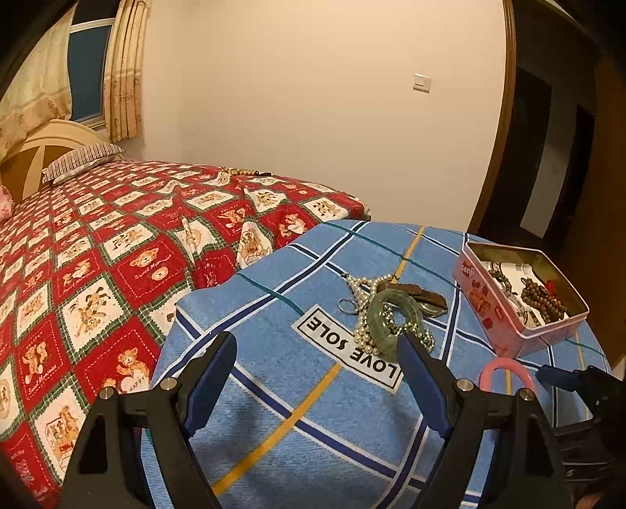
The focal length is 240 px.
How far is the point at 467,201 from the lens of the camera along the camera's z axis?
110.7 cm

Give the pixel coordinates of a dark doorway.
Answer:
(548,157)

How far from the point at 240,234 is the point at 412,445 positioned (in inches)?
12.10

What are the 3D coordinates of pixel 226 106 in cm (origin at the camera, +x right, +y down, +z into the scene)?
(-65.0, -119.2, 136.8)

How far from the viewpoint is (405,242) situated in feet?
1.041

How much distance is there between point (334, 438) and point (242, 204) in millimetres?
360

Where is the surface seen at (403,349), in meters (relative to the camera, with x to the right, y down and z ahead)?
(0.042, 0.037, 0.104)

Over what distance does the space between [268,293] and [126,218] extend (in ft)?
1.212

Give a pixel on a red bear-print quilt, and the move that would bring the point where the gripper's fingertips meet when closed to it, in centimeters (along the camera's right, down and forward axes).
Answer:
(117, 235), offset (-30.9, -8.9, 14.9)

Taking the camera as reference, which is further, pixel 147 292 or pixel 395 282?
pixel 395 282

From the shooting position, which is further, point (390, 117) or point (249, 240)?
point (390, 117)

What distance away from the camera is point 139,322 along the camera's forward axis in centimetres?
18.0

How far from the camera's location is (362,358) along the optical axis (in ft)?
0.599

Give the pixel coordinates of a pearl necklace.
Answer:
(362, 298)

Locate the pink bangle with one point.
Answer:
(505, 366)

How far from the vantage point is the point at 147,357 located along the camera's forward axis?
161mm

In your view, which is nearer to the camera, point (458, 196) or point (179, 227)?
point (179, 227)

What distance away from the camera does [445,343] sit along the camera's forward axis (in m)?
0.198

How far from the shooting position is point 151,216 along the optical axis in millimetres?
338

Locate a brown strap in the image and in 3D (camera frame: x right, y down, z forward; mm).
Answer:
[423, 298], at (110, 29, 230)

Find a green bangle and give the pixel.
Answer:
(376, 313)

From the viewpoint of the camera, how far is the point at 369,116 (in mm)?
1096

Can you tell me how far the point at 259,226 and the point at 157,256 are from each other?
0.151 metres
